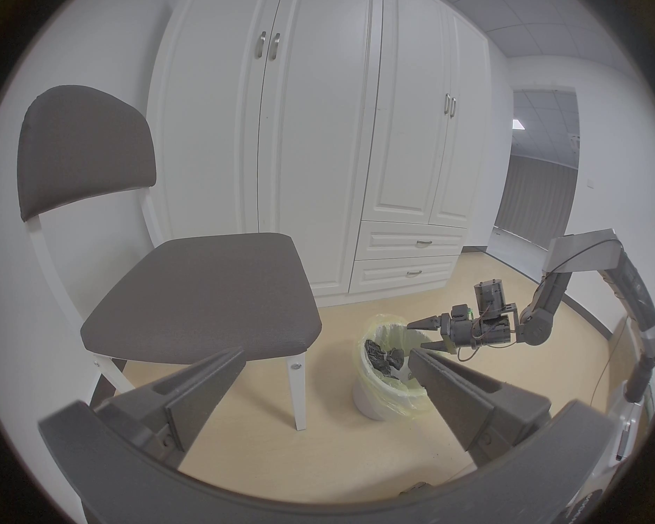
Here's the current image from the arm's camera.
Query: Is the spot at pixel (x=376, y=215) nearer to the point the photo was taken from than the spot at pixel (x=381, y=302)? Yes or no?
Result: Yes
Query: i need the depth for the spot at pixel (x=183, y=263)
In centimetres, please. Roughly is fine.
Result: Approximately 30cm.
Query: How far away from the viewer does the spot at pixel (x=415, y=356) sit? In centimetres, please. Roughly is fine.
Result: 8cm from the camera.
Query: Can you tell how far the spot at pixel (x=493, y=238) is from the camera? In centimetres, please. Roughly is fine.
Result: I'd estimate 251cm.
